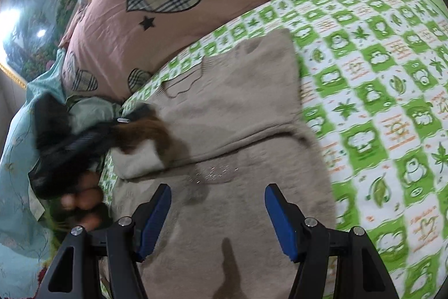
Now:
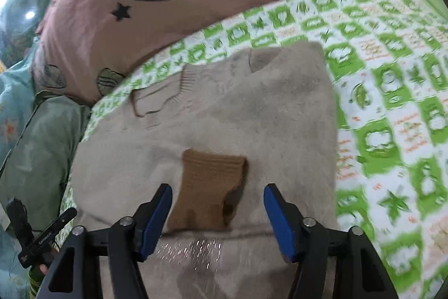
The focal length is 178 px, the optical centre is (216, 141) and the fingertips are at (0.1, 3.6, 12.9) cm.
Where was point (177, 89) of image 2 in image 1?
[200, 74]
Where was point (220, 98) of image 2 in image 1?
[230, 74]
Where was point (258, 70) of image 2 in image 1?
[250, 52]
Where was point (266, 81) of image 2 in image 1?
[256, 56]
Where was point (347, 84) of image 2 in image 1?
[307, 51]
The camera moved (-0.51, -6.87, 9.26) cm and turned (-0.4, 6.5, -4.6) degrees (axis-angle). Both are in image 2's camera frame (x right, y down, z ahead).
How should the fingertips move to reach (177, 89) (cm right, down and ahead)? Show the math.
Match in image 1: (200, 74)
Lens distortion: too large to triangulate
Estimated depth: about 25.4 cm
Right of the camera: about -5.8 cm
Down from the camera: about -7.8 cm
From the fingertips = (right, down, depth) - fingertips = (-5.8, -7.8, 25.4) - (0.1, 3.6, 12.9) = (-5.9, -11.4, 12.5) cm
Between the fingers? no
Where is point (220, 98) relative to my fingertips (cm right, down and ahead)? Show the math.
Match in image 1: (230, 74)
Lens distortion: too large to triangulate
Estimated depth: about 20.8 cm
Right of the camera = (x - centre x) * depth / focal length = (220 - 216) * 20.8 / 178 = 0.5 cm
Down from the camera = (y - centre y) * depth / focal length = (98 - 141) * 20.8 / 178 = -5.0 cm
From the fingertips = (right, down, depth) - fingertips = (0.5, -5.0, 20.8) - (0.1, 3.6, 12.9) = (0.4, -8.6, 7.9) cm
Between the fingers? no
